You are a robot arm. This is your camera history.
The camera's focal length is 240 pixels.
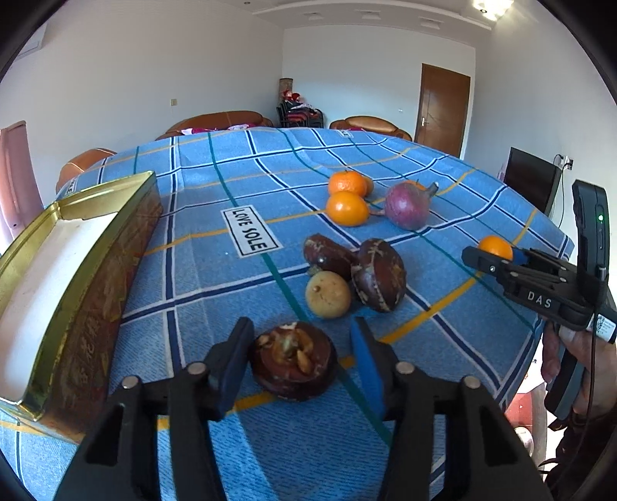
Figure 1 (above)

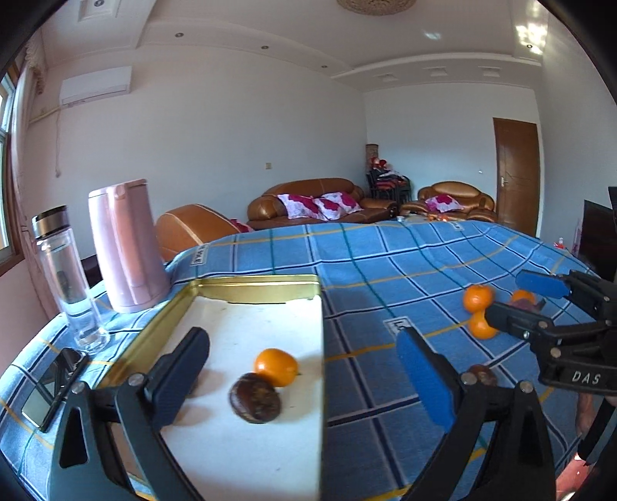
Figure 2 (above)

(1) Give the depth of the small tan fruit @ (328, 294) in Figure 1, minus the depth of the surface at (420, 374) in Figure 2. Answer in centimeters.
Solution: 4.7 centimetres
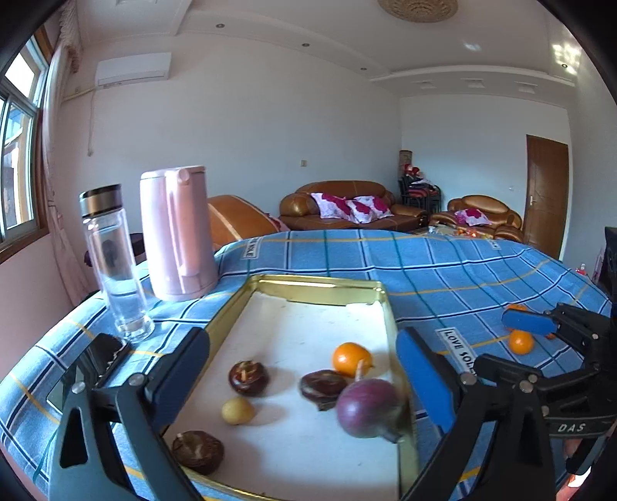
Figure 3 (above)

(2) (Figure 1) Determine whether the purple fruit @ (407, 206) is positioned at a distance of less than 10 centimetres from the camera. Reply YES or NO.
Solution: NO
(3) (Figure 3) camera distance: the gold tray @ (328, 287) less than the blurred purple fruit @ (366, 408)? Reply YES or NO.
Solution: NO
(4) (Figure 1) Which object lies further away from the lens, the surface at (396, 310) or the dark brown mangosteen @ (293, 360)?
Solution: the surface at (396, 310)
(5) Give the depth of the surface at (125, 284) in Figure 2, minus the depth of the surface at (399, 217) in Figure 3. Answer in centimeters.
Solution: -270.6 centimetres
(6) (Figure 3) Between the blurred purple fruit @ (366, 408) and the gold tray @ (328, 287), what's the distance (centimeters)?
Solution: roughly 21.4 centimetres
